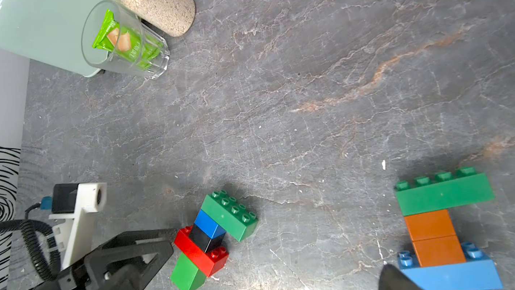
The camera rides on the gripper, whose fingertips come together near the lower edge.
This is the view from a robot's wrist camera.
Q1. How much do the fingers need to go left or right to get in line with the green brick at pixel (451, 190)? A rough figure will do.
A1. 15 cm to the right

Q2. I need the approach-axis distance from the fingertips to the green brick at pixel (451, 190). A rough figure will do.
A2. 10 cm

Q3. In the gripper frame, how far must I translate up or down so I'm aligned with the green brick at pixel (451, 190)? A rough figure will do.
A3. 3 cm down

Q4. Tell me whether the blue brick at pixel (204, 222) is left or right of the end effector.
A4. left

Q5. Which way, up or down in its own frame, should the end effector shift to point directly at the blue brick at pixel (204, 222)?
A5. down

